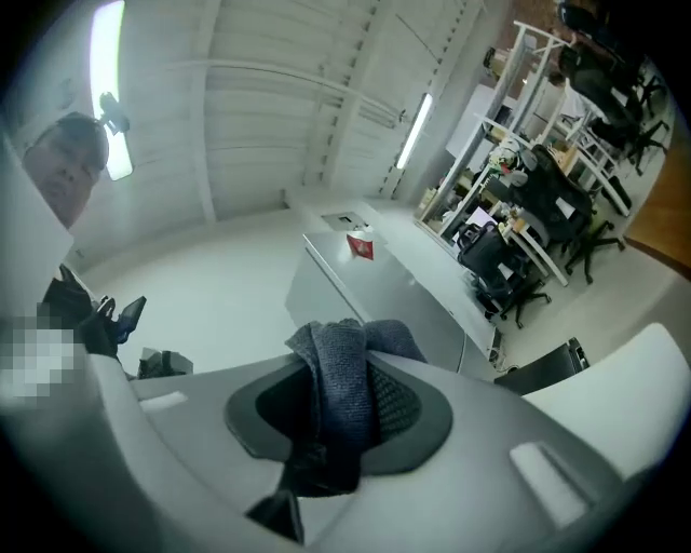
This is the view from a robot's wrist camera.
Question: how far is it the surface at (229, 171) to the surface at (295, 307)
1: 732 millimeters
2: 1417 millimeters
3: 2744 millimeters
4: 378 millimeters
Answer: 2

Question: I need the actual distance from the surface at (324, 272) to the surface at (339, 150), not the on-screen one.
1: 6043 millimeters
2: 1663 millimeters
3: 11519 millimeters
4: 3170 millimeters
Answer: 2

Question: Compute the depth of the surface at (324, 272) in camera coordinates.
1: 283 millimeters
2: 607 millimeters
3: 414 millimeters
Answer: 2

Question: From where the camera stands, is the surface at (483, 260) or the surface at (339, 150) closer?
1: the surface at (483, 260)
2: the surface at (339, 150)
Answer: 1

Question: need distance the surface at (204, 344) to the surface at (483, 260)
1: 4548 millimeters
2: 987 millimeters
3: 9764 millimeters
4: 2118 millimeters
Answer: 4

